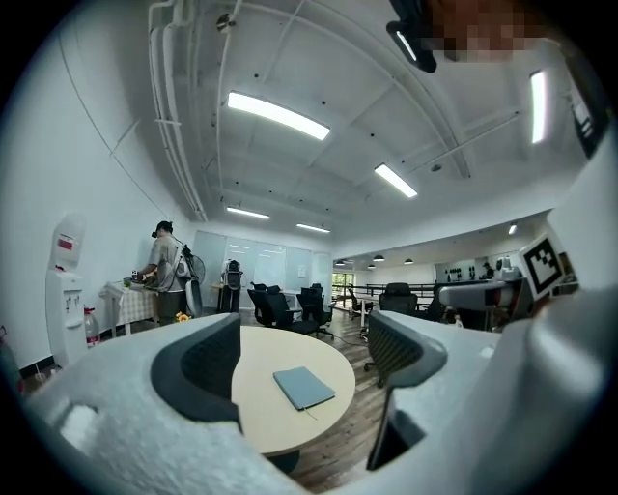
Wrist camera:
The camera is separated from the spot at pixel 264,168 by 3.37 m.
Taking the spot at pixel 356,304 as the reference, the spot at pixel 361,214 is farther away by 1.23 m.
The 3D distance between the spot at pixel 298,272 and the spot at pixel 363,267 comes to 2.83 m.
